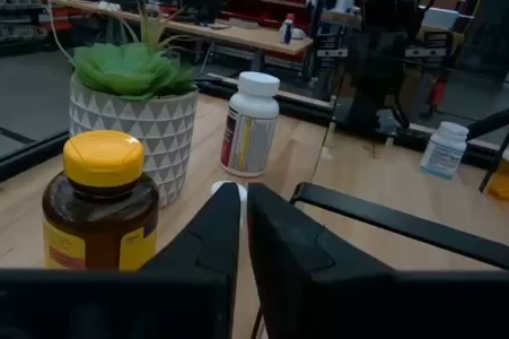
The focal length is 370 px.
Operator: how far the white bottle at (x=253, y=112) from the yellow cap at (x=103, y=151)
Robot: 10.7 inches
Operator: Quick check: the yellow cap at (x=103, y=151) wider than 1 inch? Return a boolean.
Robot: true
Operator: which one is more distant the yellow cap at (x=103, y=151) or the white bottle at (x=253, y=112)
Robot: the white bottle
